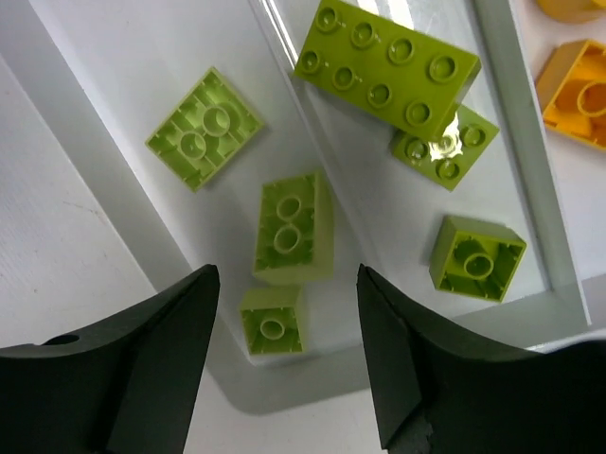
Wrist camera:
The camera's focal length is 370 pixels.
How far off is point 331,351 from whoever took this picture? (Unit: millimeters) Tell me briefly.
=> From where the picture was taken, point 331,351 is about 225 millimeters away.
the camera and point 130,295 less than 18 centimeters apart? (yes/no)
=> No
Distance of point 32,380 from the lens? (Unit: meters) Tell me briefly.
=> The distance between the lens and point 32,380 is 0.048 meters.
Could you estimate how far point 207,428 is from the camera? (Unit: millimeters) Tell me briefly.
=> Point 207,428 lies at roughly 271 millimeters from the camera.
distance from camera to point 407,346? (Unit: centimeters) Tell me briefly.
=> Relative to the camera, point 407,346 sits at a depth of 8.2 centimeters.
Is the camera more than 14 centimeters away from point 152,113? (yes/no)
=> Yes
